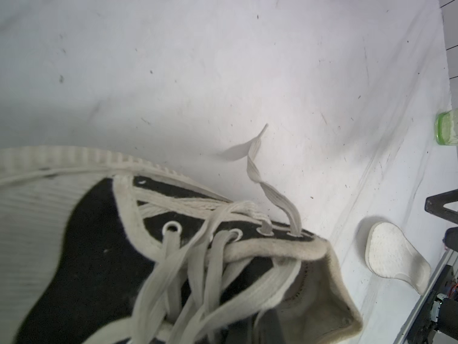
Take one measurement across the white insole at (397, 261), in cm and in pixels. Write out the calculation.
Physical size ≈ 7.0 cm
Opposite edges: (390, 278), (407, 239)
Size in the image = √((407 − 390)² + (278 − 239)²) = 43 px
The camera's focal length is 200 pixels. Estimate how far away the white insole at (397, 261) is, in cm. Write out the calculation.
Depth = focal length × physical size / size in the image = 200 × 7.0 / 43 = 32.6 cm
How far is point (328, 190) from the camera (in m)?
0.24
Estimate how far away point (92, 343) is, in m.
0.08
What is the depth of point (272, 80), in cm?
19.6
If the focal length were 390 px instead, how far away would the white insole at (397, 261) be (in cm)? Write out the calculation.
Depth = focal length × physical size / size in the image = 390 × 7.0 / 43 = 63.5 cm
